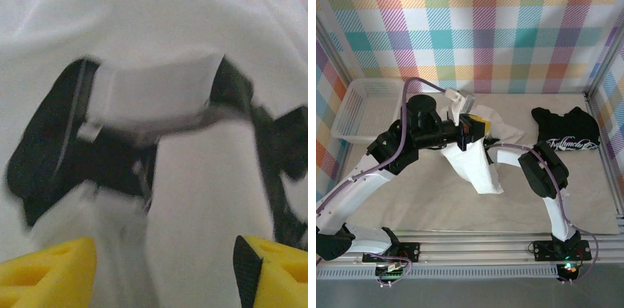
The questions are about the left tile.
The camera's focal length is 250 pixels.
(1) Relative to my fingertips, how far to the side is the hanging shirt near [209, 192]? Use mm. Use signs: + is right.
Solution: 22
(2) The hanging shirt near [209, 192]: still ahead of the fingertips after they advance 20 mm in the direction they face? Write 1 for yes and 0 for no.
Solution: 1
